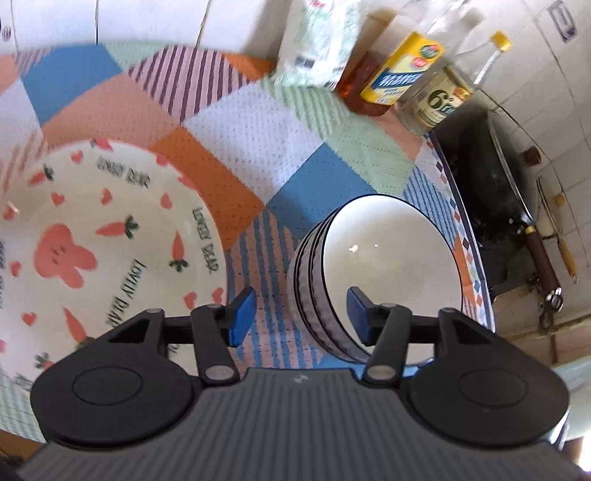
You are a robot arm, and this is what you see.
I need to know which of the lid at [522, 161] and the surface at [143, 363] is farther from the camera.
Answer: The lid at [522, 161]
Give me the depth of the surface at [511, 107].
Answer: 18.2 in
Between the surface at [156, 42] and the surface at [507, 79], which is at greater depth?
Answer: The surface at [507, 79]
Estimate depth: the surface at [437, 66].
Answer: 14.3 in
